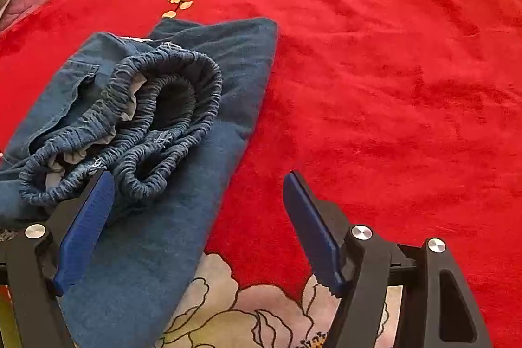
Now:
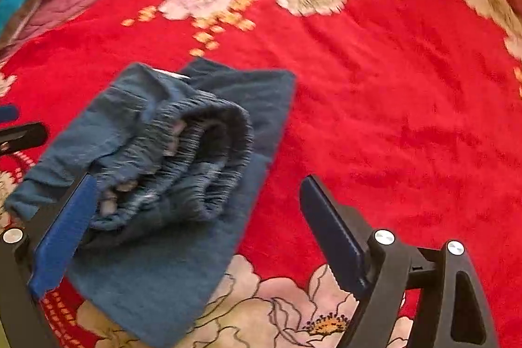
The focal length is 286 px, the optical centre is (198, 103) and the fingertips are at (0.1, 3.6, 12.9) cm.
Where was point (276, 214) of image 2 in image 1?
[258, 196]
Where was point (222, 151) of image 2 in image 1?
[184, 116]
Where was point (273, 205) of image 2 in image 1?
[253, 185]
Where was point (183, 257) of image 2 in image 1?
[140, 254]
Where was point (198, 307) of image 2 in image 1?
[163, 320]
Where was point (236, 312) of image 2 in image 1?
[212, 327]
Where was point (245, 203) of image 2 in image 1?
[215, 184]
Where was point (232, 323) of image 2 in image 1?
[208, 340]
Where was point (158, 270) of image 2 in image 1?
[114, 272]
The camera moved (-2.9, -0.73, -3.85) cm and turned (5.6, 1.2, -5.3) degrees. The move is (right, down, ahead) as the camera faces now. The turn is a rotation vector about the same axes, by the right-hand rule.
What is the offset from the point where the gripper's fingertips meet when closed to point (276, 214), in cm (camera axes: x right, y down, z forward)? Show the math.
In image 1: (258, 196)
Lens distortion: too large to triangulate
Depth by eye ≈ 17.7 cm
Right of the camera ≈ 5.3 cm
Down from the camera ≈ 7.5 cm
Offset = (right, down, depth) - fingertips = (5.3, 7.5, 17.7) - (0.1, 3.6, 12.9) = (5.2, 3.9, 4.8) cm
Between the fingers? no
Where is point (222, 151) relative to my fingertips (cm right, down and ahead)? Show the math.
In image 1: (184, 116)
Lens distortion: small
Without the rotation = (184, 116) rotated by (-5.6, -1.2, 5.3) degrees = (175, 143)
Shift in x = 175 - 222 = -47 px
Pixels from centre = 175 - 198 = -23 px
Depth = (focal length × move right - pixels from centre × move ahead) / shift = (286 × (-2.9) - (-23) × (-3.85)) / (-47) = (-829.4 - 88.55) / (-47) = -917.95 / (-47) = 19.5 cm
Right of the camera = (x - centre x) × depth / focal length = (222 - 198) × 19.5 / 286 = 1.6 cm
Down from the camera = (y - centre y) × depth / focal length = (151 - 103) × 19.5 / 286 = 3.3 cm
Offset = (right, down, depth) - fingertips = (1.6, 3.3, 19.5) - (0.1, 3.6, 12.9) = (1.5, -0.3, 6.6) cm
Between the fingers? no
